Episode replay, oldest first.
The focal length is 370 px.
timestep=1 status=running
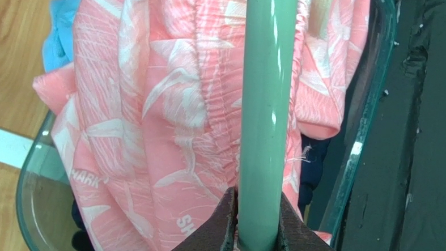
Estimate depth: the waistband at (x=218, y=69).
about 17.8 centimeters
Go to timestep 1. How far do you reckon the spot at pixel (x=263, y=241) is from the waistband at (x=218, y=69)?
about 9.6 centimeters
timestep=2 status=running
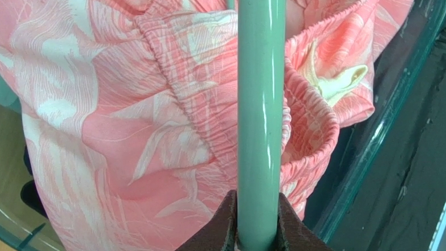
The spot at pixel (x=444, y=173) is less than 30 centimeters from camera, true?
no
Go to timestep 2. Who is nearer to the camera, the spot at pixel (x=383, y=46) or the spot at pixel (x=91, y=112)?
the spot at pixel (x=91, y=112)
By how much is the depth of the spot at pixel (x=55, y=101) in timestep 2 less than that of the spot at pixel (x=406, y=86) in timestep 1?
23.7 centimeters
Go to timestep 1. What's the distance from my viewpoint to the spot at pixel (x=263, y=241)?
about 10.4 centimeters
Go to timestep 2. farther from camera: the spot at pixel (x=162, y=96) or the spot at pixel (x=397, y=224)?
the spot at pixel (x=397, y=224)
